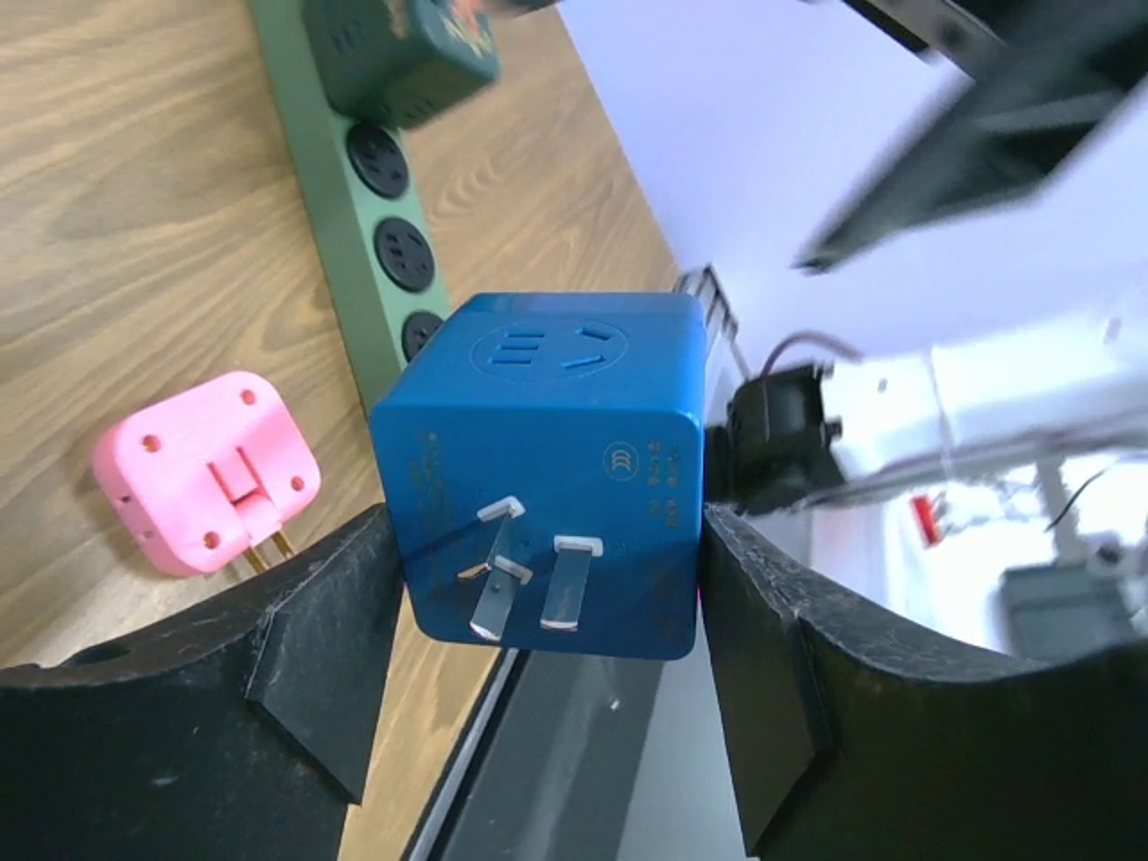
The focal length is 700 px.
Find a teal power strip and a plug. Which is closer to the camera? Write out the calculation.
Teal power strip: pixel (377, 309), depth ≈ 30.4 cm
Plug: pixel (535, 438), depth ≈ 12.1 cm
Comparison: 12.1 < 30.4
Answer: plug
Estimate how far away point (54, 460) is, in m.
0.21
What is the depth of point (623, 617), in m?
0.14
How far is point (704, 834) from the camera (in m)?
0.49
